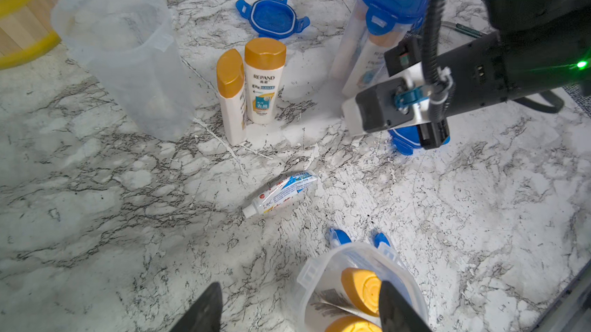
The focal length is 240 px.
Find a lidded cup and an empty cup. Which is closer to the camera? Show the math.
Lidded cup: pixel (381, 18), depth ~ 25.6 cm
Empty cup: pixel (123, 54), depth ~ 17.9 cm
Compare the depths: 17.9 < 25.6
Closer to the camera: empty cup
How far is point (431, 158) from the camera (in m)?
0.363
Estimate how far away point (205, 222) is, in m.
0.264
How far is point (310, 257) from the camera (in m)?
0.274
